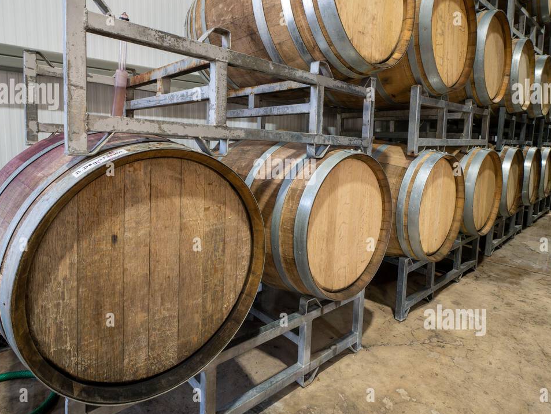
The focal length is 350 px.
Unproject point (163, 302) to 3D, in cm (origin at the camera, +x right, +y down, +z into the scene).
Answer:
(-43, 37, 136)

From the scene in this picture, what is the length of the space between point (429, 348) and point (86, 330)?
232cm

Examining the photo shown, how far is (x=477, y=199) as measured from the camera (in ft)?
11.6

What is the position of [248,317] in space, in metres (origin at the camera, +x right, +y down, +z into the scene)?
(-0.22, 0.88, 2.84)

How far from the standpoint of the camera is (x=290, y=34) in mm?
1778

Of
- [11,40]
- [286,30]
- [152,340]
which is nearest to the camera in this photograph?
[152,340]

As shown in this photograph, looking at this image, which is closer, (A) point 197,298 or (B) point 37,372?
(B) point 37,372

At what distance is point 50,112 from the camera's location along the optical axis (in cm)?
324

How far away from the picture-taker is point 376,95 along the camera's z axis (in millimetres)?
3089

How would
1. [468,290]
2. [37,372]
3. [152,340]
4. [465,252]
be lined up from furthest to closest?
[465,252], [468,290], [152,340], [37,372]

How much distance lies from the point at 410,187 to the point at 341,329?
125cm

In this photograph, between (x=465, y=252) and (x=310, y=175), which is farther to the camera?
(x=465, y=252)

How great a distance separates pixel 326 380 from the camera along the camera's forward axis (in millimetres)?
2209

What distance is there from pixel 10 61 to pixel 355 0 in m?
2.81

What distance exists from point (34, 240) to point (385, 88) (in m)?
2.64

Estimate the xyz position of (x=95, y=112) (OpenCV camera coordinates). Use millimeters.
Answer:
(-1756, -931, 3426)

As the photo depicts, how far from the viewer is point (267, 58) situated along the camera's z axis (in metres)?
2.00

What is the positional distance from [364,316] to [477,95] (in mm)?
2489

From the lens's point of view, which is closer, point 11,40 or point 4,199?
point 4,199

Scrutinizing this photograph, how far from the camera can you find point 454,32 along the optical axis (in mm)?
2836

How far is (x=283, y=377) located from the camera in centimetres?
199

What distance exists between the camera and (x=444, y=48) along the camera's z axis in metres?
2.73

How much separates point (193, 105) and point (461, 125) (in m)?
3.68
